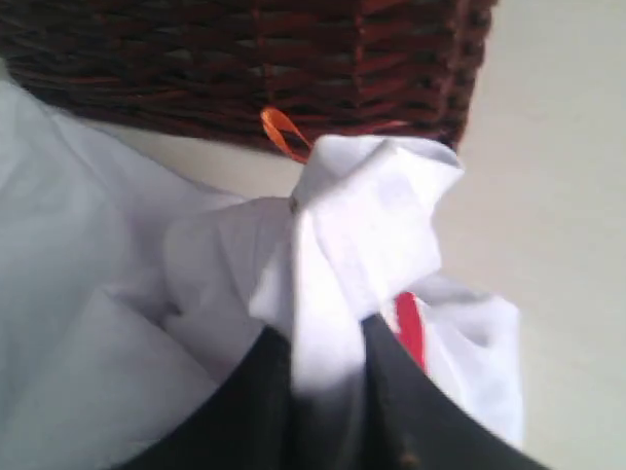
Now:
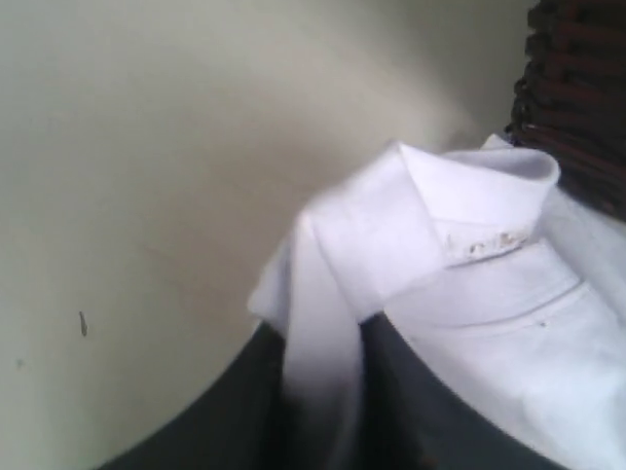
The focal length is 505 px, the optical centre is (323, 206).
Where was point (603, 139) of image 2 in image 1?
[28, 53]
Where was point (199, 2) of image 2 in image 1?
out of view
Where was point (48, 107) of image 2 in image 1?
out of view
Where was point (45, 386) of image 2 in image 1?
out of view
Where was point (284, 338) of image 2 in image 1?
on the gripper
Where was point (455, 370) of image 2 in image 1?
out of view
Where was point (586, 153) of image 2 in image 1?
[34, 68]
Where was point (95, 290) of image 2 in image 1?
out of view
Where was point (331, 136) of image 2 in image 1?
out of view
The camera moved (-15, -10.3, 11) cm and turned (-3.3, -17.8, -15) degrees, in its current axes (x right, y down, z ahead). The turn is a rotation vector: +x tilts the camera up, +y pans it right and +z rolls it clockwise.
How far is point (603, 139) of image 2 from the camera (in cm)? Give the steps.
Match in image 1: (28, 53)
Lens distortion: small
Corrected for the turn = (28, 53) rotated by (3.3, 17.8, 15) degrees = (252, -7)
Disparity in x = 252 - 603 = -351 px
Pixels from centre = 252 - 323 = -71 px
Depth = (focal length × move right - pixels from centre × move ahead) / disparity = (505 × (-15) - (-71) × 11) / (-351) = (-7575 - (-781)) / (-351) = -6794 / (-351) = 19.4 cm
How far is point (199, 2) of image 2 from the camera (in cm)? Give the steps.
Match in image 1: out of view, so can't triangulate
Depth ≈ 37.4 cm
